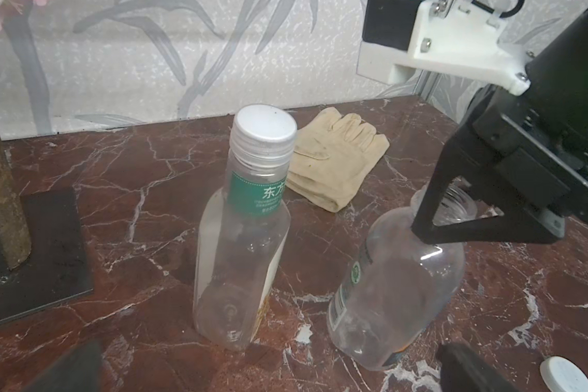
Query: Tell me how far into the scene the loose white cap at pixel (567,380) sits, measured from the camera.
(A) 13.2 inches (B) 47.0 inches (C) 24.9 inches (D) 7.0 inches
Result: (A)
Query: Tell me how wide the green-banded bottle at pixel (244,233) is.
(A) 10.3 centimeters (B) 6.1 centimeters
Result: (B)
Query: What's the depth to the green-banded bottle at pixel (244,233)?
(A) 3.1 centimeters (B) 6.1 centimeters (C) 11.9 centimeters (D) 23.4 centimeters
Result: (D)
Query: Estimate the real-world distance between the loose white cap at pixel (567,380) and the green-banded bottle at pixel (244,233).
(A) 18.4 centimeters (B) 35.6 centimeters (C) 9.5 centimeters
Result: (B)
